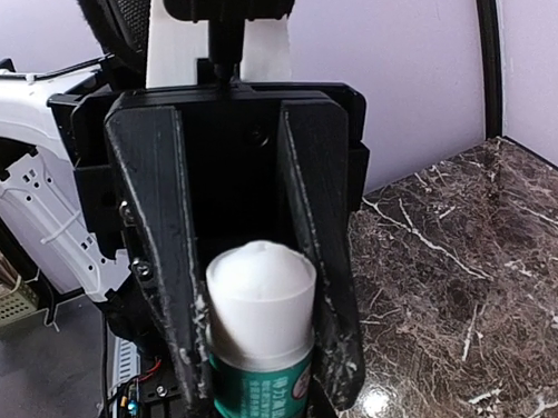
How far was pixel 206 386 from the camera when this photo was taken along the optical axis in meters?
0.06

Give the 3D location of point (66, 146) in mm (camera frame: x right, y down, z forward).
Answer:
(-149, -44, 238)

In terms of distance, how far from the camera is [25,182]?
358 millimetres

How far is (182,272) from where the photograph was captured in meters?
0.07

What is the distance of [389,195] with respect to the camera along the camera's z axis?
674 mm

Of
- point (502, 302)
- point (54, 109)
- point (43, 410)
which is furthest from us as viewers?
point (43, 410)

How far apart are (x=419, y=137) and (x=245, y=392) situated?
2.421 feet

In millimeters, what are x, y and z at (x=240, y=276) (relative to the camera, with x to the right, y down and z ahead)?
(-7, 12, 66)

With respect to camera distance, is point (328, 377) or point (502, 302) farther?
point (502, 302)

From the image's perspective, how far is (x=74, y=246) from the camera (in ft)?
1.30

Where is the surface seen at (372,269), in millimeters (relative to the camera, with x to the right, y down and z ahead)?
(138, 89, 548)

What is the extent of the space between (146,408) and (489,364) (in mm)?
437

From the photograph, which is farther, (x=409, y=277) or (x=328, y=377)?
(x=409, y=277)

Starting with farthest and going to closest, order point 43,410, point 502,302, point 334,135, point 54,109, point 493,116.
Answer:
point 493,116 > point 43,410 > point 502,302 > point 54,109 > point 334,135

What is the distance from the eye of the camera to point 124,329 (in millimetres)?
435

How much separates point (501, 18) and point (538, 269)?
0.49 metres

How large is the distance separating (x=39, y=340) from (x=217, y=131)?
70.5 cm

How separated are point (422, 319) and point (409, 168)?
1.266ft

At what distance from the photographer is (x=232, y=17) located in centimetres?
9.1

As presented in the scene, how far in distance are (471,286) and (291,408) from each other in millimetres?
475

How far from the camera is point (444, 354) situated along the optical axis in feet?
1.33

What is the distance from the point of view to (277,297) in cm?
6.5

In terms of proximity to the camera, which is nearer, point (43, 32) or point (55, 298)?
point (43, 32)
